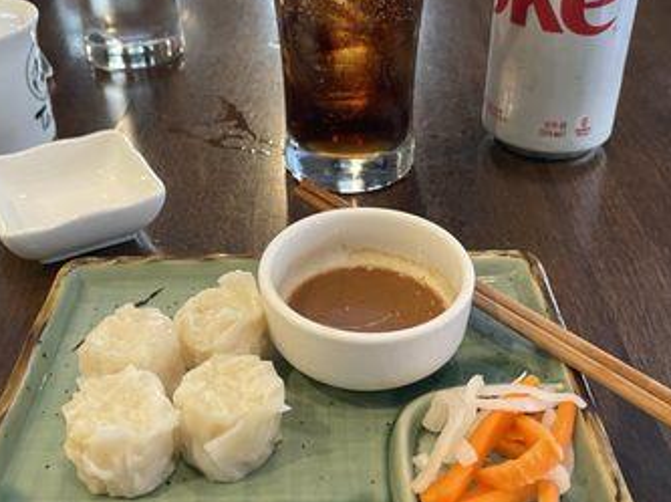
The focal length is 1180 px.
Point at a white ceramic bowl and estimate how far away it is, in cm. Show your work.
Location: (355, 345)
Opposite edges: (258, 283), (468, 311)
Span in the image = √((468 − 258)² + (311 − 283)²) = 212 px
Actual span ≈ 7.5 cm
Distance = focal length × actual span ÷ span in the image = 1180 × 7.5 ÷ 212 = 41.7 cm
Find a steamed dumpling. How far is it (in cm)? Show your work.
Location: (121, 432)
Opposite edges: (119, 371), (123, 494)
Span in the image = √((123 − 119)² + (494 − 371)²) = 123 px
Actual span ≈ 3.9 cm
Distance = focal length × actual span ÷ span in the image = 1180 × 3.9 ÷ 123 = 37.4 cm
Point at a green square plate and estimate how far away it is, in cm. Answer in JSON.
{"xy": [301, 470], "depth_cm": 39.0}
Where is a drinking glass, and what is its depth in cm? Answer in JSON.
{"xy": [349, 15], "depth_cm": 51.3}
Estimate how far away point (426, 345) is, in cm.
40.1
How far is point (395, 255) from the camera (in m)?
0.45
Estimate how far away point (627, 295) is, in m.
0.48
